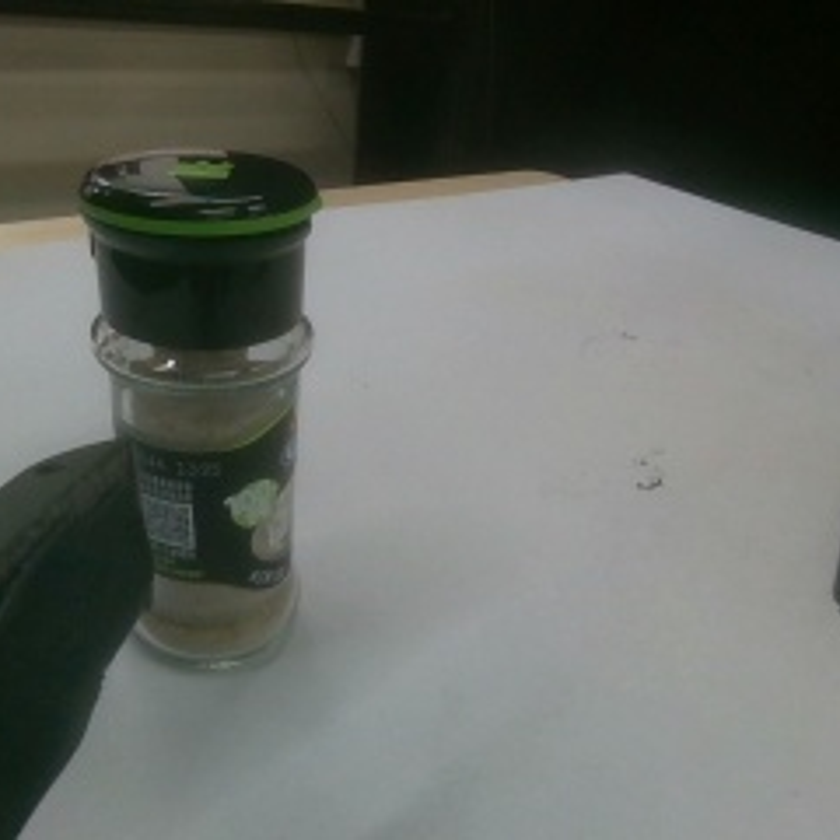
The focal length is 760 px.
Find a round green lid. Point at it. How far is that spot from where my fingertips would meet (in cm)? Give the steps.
Where the fingertips would meet: at (481, 470), depth ≈ 11.4 cm
Round green lid: at (197, 194), depth ≈ 12.8 cm
Forward = object depth − fingertip depth = 12.8 − 11.4 = 1.4 cm
Right of the fingertips ≈ -4.7 cm
Down from the fingertips ≈ -4.6 cm
Distance = √(forward² + right² + down²) = √(1.4² + (-4.7)² + (-4.6)²) = 6.7 cm
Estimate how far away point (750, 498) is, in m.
0.266
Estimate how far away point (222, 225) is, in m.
0.124
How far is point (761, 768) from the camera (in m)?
0.172
